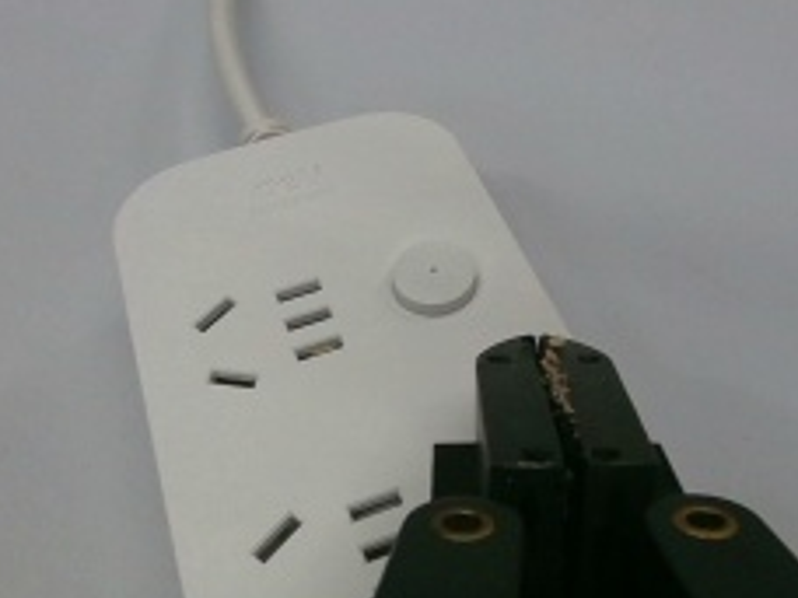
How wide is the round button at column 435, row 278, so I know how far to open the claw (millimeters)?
14 millimeters
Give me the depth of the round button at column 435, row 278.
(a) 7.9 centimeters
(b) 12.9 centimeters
(b) 12.9 centimeters
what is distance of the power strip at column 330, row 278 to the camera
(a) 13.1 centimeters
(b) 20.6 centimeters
(a) 13.1 centimeters
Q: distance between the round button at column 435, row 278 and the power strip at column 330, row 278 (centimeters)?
1.8 centimeters
